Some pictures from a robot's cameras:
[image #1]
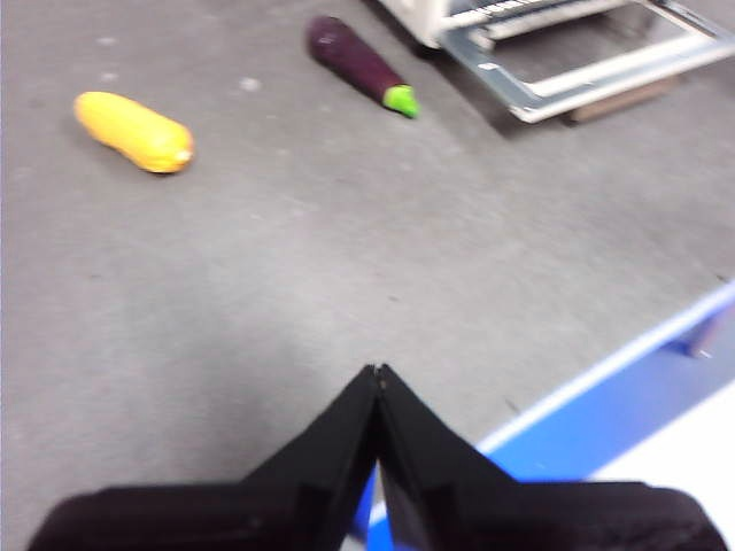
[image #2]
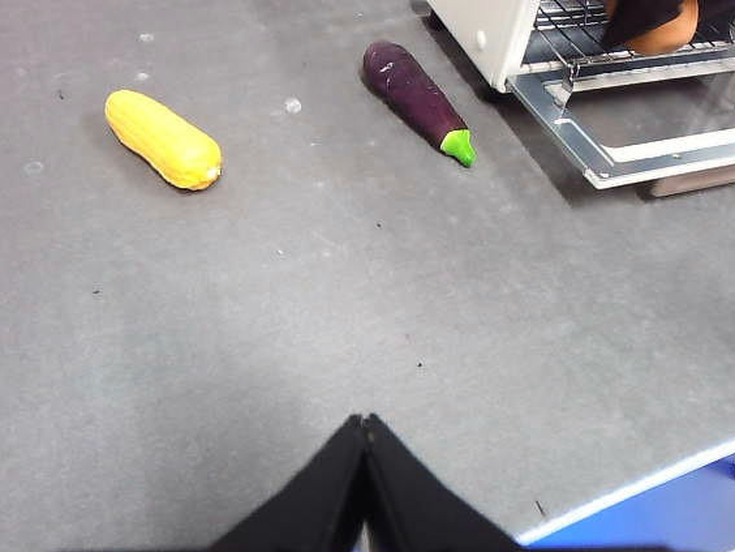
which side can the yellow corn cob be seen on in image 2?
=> left
